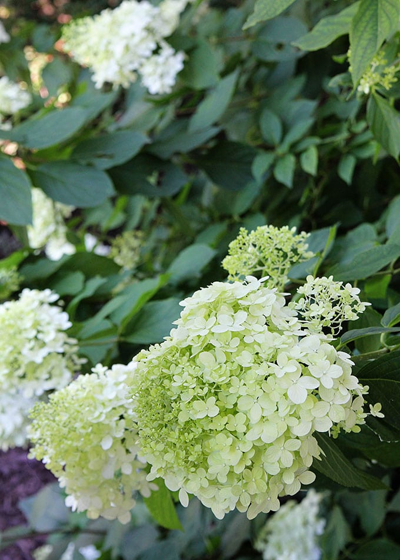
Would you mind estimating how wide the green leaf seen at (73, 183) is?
~4.1 centimetres.
